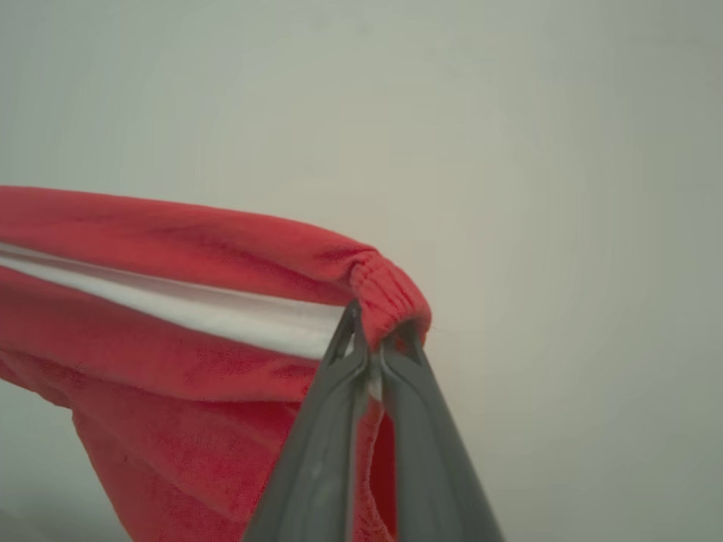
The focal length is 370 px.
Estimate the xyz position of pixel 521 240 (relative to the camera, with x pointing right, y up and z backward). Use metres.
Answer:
(0.160, 0.031, -0.360)

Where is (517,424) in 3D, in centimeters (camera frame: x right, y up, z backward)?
(16.2, -15.9, -36.1)

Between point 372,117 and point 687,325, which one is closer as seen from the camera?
point 687,325

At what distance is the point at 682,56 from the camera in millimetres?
301

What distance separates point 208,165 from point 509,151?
0.34 metres

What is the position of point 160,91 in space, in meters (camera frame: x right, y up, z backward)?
(-0.243, 0.217, -0.479)

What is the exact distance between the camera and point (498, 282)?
1.206ft

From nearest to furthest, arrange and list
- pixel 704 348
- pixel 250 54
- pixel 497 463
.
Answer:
1. pixel 704 348
2. pixel 497 463
3. pixel 250 54

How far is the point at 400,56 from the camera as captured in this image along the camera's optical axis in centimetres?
39.5

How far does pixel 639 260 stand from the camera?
12.78 inches

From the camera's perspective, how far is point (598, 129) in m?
0.34

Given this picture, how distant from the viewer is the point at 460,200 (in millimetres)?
379

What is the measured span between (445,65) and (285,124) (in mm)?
181

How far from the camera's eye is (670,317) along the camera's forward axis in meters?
0.31

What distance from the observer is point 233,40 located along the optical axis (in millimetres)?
450

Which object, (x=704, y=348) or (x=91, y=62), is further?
(x=91, y=62)

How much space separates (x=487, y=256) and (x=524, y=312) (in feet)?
0.22

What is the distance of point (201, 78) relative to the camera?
46.1 cm

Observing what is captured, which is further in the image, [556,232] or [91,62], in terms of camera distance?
[91,62]

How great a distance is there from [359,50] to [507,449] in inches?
17.69

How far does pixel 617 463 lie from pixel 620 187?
266mm

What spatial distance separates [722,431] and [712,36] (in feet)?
1.10

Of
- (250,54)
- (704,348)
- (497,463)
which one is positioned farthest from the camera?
(250,54)
